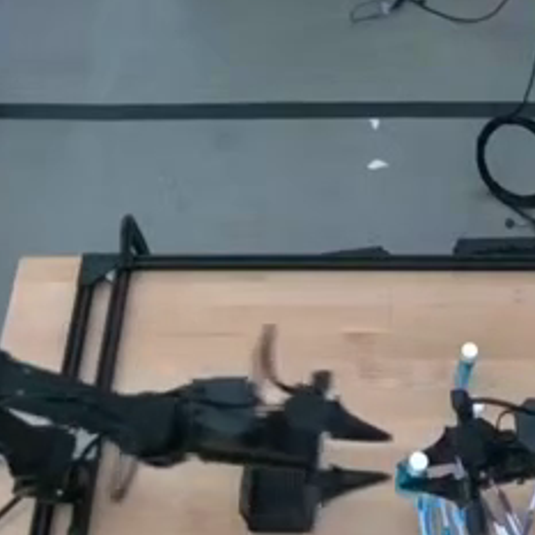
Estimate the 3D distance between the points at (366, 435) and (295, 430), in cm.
12.8
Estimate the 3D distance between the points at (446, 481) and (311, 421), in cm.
18.3
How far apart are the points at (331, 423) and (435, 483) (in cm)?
13.7
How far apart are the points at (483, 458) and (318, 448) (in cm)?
18.2
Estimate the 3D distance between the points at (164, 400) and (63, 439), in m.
0.223
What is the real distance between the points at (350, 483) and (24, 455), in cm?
39.5
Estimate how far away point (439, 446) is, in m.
0.850
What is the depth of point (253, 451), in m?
0.783
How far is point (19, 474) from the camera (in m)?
0.890
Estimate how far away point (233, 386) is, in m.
0.723
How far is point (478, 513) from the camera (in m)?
0.795
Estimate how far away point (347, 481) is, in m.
0.788
